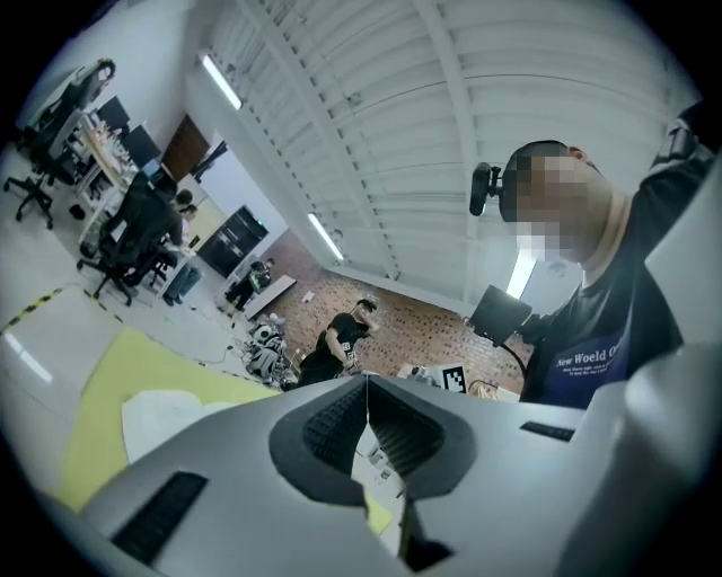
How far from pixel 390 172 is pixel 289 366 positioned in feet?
12.551

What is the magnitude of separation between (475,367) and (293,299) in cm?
441.2

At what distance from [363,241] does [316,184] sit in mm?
1441

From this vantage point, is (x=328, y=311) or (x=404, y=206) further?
(x=328, y=311)

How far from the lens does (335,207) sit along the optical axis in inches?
119.35

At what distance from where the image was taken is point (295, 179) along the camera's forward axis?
115.28 inches

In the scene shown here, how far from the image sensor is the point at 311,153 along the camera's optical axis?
7.168ft

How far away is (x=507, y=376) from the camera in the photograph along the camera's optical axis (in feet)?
5.729

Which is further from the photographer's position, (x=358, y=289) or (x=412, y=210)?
(x=358, y=289)

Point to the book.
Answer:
(158, 411)

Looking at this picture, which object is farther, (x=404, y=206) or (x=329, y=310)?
(x=329, y=310)

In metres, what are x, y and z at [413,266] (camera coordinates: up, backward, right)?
(0.438, -3.166, 0.934)

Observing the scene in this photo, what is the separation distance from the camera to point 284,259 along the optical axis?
6387mm

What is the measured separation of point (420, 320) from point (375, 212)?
194.5 centimetres

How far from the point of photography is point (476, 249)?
1848 mm

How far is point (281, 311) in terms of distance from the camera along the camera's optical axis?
175.07 inches

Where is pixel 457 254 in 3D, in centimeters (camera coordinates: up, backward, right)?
(51.4, -226.8, 134.6)

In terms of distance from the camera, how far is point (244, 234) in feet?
22.536
